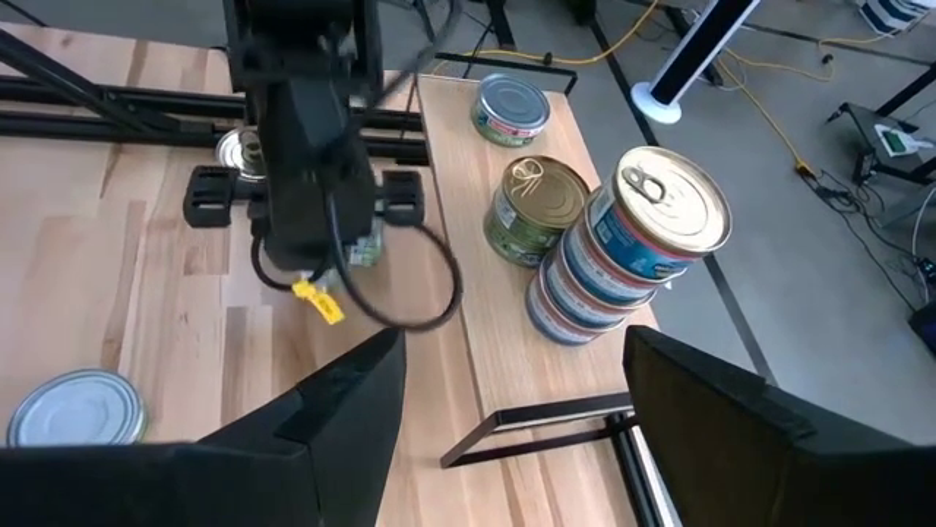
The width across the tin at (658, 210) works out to 8 cm.
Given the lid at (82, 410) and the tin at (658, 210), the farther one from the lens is the lid.
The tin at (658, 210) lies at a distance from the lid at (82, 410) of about 49 cm.
